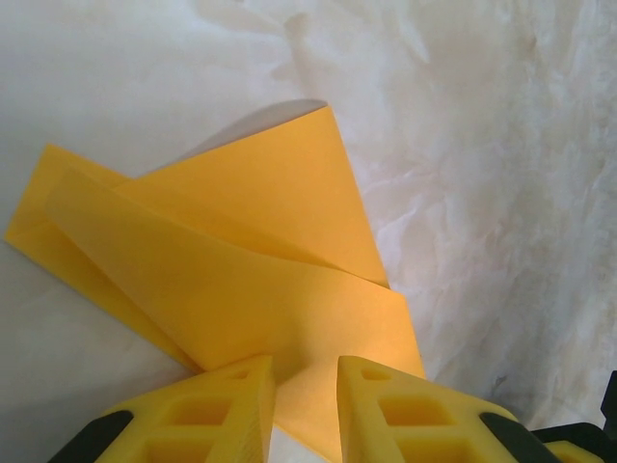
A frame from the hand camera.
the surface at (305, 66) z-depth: 0.095 metres
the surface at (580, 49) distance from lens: 0.205 metres
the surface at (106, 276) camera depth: 0.071 metres
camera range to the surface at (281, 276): 0.091 metres
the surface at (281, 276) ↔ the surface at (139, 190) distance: 0.037 metres
